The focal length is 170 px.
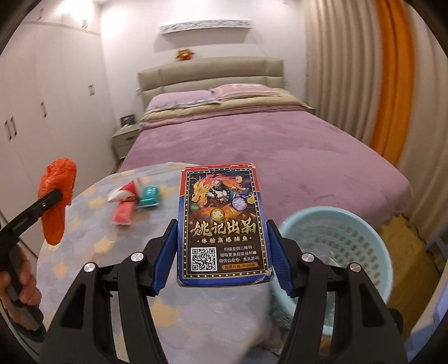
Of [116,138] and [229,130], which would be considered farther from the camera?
[116,138]

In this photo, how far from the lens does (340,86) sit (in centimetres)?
147.2

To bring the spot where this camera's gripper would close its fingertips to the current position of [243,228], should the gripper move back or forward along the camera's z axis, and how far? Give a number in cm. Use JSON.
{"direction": "back", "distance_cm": 2.0}

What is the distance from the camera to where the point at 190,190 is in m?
0.13

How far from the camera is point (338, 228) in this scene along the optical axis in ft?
1.09

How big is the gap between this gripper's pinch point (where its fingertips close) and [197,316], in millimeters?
165

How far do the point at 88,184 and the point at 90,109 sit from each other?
827 mm

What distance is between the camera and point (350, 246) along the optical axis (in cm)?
31.7

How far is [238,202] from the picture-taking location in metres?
0.12

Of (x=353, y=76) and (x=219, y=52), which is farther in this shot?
(x=219, y=52)

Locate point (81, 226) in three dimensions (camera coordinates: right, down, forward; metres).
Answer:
(-0.355, 0.110, 0.307)

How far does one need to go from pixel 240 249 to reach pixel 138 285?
2.52 inches

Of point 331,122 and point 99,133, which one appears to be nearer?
point 99,133

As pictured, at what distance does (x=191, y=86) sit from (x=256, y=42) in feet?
3.65

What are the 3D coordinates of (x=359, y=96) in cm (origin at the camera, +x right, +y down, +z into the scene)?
(144.9, -91.9, 125.3)

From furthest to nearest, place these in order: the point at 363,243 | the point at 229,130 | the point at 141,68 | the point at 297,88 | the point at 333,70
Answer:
the point at 297,88
the point at 141,68
the point at 333,70
the point at 229,130
the point at 363,243

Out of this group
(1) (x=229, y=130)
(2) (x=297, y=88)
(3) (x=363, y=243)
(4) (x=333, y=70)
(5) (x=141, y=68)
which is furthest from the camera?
(2) (x=297, y=88)

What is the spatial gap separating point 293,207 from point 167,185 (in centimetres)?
43.0

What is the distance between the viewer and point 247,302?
0.20 m

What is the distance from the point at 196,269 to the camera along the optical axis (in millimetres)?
95

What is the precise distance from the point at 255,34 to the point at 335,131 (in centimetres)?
174.0

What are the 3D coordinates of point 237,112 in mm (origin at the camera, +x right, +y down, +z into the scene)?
(125, -658, 1534)

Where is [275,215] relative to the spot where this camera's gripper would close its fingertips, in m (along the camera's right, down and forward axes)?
(0.169, 0.079, 0.427)

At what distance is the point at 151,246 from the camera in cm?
9.0

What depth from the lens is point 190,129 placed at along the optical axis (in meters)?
1.29

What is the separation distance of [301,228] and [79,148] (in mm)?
1785

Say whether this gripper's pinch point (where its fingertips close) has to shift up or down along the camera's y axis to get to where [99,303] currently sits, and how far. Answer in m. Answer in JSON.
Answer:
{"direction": "down", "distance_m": 0.023}
